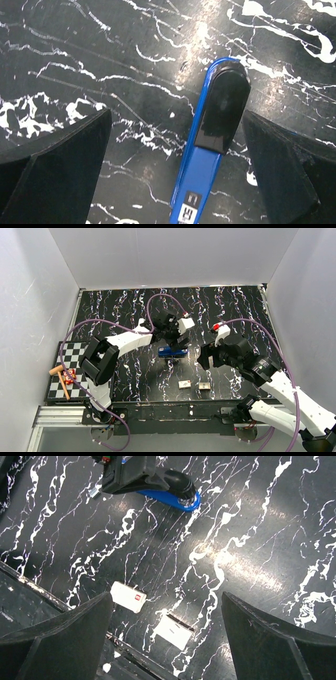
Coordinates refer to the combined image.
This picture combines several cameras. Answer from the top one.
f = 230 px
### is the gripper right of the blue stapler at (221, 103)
no

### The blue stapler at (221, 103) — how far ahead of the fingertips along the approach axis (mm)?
7

